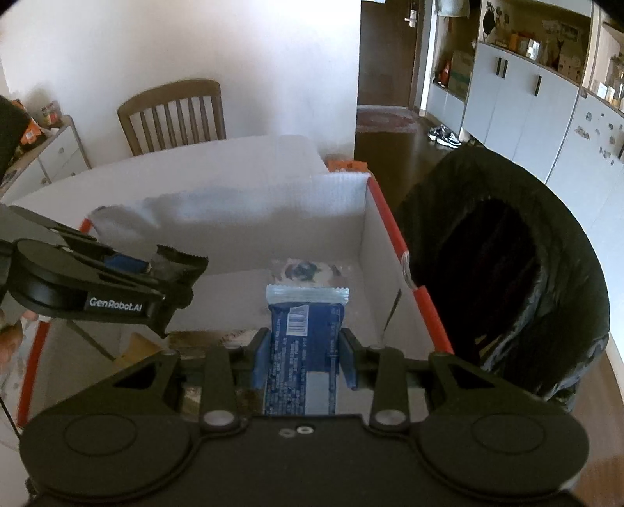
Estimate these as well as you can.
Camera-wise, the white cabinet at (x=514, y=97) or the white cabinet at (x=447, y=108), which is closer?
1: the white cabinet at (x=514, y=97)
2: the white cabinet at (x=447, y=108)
1
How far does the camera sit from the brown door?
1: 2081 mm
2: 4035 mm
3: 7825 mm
1
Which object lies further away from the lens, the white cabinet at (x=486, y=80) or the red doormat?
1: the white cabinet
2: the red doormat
2
